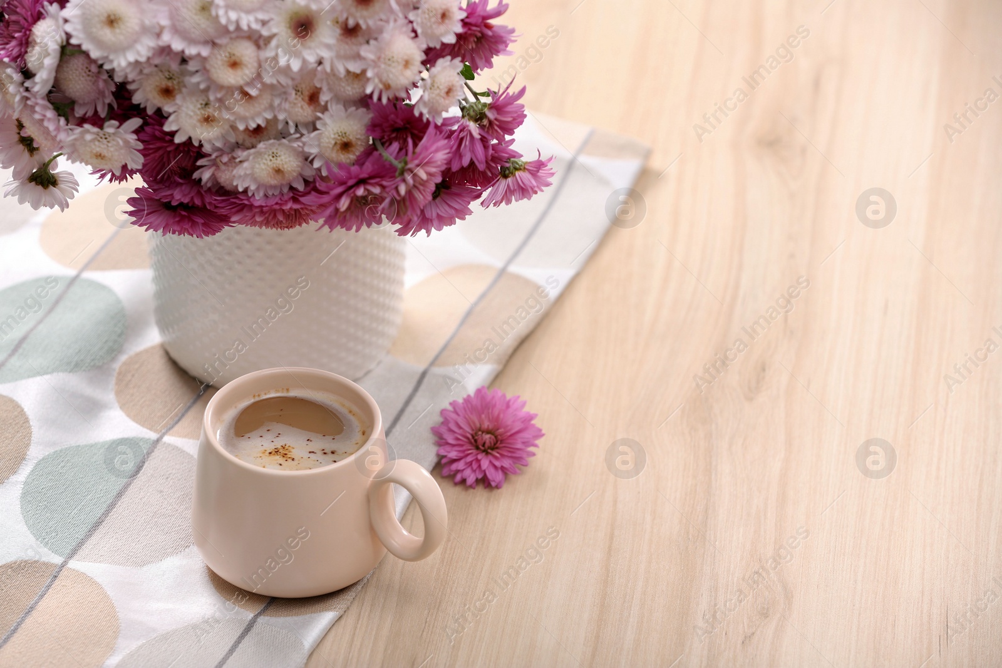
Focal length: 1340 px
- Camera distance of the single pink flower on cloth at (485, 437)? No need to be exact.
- 0.68 m.
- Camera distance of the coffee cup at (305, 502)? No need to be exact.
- 0.58 m.
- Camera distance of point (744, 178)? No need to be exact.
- 0.89 m.
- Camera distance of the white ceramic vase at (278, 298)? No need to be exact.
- 0.67 m.
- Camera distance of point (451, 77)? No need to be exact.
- 0.58 m.
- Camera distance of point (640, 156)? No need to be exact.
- 0.91 m.
